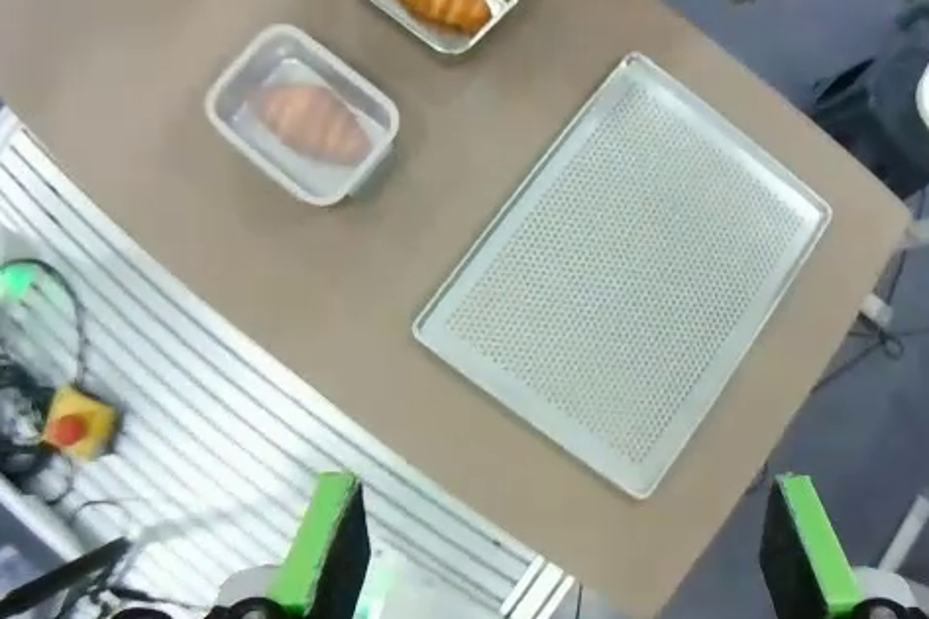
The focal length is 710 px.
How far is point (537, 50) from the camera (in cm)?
77.8
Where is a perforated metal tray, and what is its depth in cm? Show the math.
Location: (605, 309)
Edges: (525, 417), (743, 134)
Span in the image = √((743 - 525)² + (417 - 134)²) = 357 px
Real span ≈ 40.6 cm
Distance = focal length · real span / span in the image = 710 · 40.6 / 357 = 80.7 cm
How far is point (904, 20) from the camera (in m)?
1.860
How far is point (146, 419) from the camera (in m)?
0.796
